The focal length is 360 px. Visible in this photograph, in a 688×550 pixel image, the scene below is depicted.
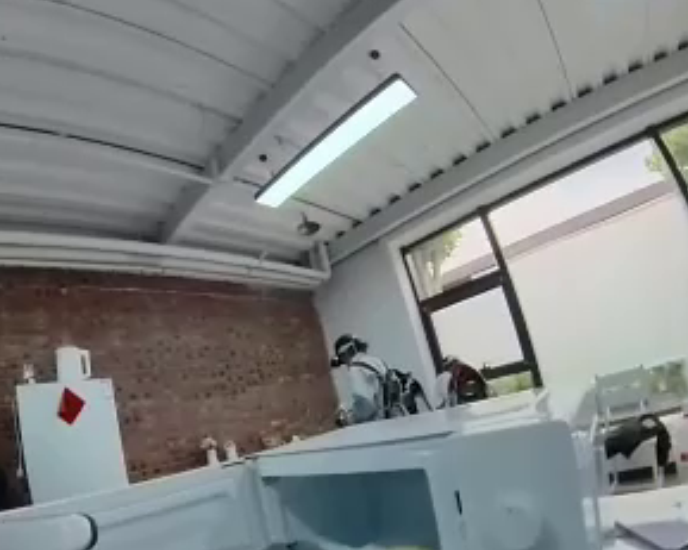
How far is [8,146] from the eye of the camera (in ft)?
5.070

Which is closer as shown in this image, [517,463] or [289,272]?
[517,463]

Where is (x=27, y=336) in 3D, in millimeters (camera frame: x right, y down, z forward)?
(-2051, 299, 1792)

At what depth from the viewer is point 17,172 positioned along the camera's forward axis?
1.714 meters

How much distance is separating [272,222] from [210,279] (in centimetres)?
77.0

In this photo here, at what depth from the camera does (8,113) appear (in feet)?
4.516

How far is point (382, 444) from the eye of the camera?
12.60 inches

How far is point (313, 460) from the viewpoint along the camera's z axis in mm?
370

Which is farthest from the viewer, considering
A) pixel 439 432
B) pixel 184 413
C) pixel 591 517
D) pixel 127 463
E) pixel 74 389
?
pixel 184 413

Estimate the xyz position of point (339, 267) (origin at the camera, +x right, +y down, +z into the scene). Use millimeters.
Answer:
(-50, -81, 3978)

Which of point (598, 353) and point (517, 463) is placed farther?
point (598, 353)

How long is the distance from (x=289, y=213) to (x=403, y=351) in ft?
5.389

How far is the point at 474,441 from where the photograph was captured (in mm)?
243

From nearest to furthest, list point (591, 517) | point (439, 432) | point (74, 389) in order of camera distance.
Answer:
point (591, 517) → point (439, 432) → point (74, 389)

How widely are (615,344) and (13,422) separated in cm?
426.2

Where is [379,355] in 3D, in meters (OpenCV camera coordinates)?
(0.363, 0.785, 3.485)

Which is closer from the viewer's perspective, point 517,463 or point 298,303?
point 517,463

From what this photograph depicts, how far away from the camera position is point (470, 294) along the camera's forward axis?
10.670 ft

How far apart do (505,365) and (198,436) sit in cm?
261.1

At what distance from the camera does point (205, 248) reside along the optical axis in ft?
10.719

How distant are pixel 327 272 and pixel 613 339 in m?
2.661

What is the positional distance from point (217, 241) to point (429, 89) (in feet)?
7.037

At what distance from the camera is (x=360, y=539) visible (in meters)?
0.508
